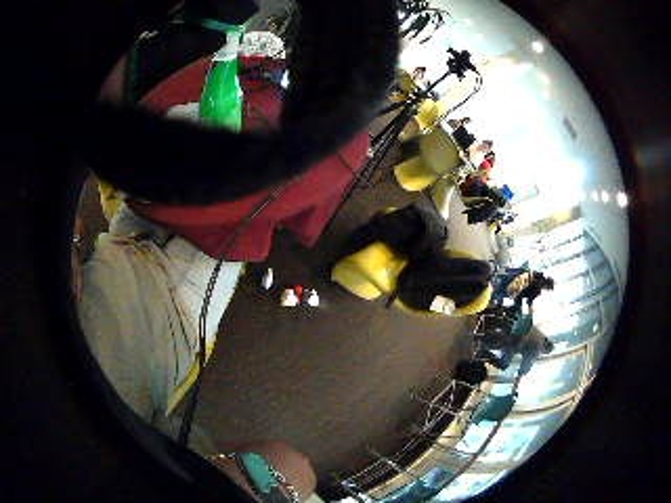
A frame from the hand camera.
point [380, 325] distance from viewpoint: 110.9 cm.
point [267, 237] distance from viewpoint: 34.4 cm.
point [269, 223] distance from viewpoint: 30.6 cm.
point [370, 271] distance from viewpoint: 75.2 cm.
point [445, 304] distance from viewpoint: 59.6 cm.
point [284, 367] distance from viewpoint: 73.9 cm.
